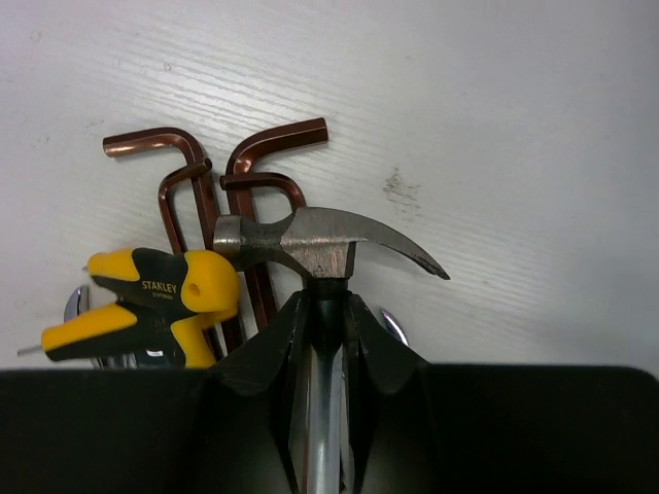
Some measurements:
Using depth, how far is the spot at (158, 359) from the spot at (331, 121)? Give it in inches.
Roughly 4.9 inches.
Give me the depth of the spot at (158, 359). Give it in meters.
It's 0.168 meters away.
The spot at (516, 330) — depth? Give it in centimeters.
17.9 centimeters or so.
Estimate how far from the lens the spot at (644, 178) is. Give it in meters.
About 0.178 meters.
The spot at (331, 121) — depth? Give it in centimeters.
Estimated at 17.1 centimeters.
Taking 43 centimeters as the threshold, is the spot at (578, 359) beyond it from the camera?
Nope
